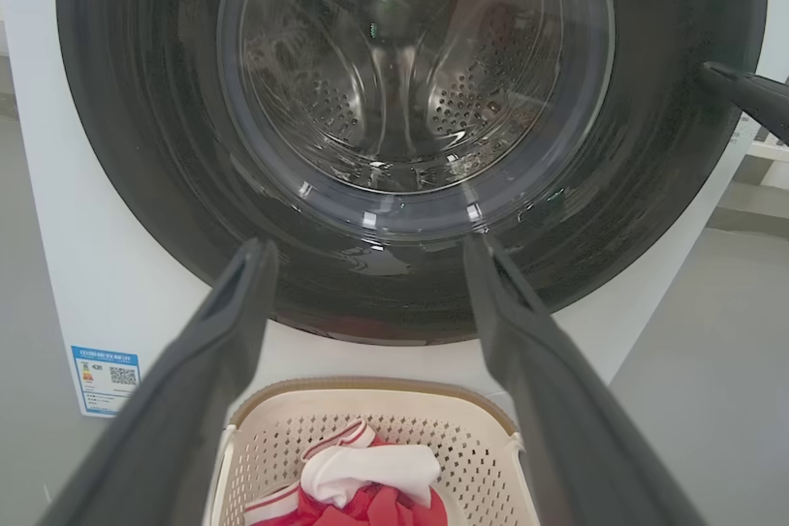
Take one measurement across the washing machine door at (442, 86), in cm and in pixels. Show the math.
Real size ≈ 44.5 cm
Endpoints: (70, 86), (704, 86)
Size in pixels = 704 - 70 = 634 px
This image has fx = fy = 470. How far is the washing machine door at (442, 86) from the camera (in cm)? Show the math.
Depth = focal length · real size / size in pixels = 470 · 44.5 / 634 = 33.0 cm
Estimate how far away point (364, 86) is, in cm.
39.8
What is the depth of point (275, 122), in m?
0.400
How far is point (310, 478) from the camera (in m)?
0.450
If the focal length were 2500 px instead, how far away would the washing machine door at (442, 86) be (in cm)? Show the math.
Depth = focal length · real size / size in pixels = 2500 · 44.5 / 634 = 175.5 cm
